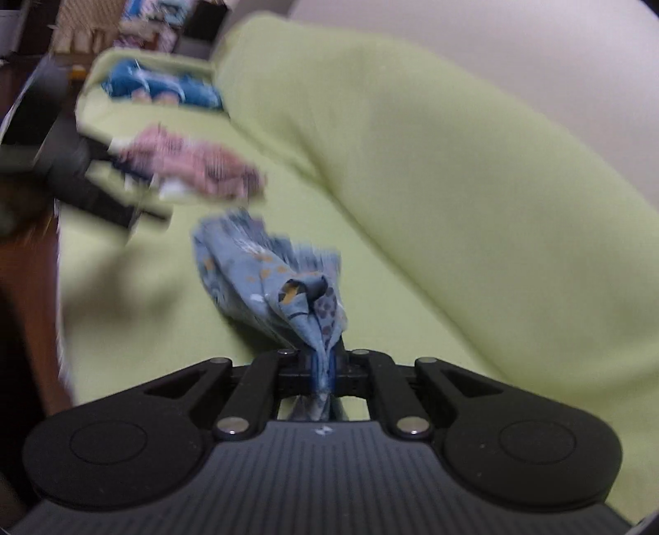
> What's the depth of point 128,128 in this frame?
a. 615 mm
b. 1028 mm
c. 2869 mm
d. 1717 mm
a.
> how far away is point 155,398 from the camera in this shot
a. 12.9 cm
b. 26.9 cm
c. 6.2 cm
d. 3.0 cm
c.
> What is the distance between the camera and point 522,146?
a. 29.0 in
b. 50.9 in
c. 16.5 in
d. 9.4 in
c.
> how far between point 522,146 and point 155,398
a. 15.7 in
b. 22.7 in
b.
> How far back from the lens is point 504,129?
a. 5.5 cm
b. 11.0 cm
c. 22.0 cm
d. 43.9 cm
d.
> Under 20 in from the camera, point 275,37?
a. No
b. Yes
a.
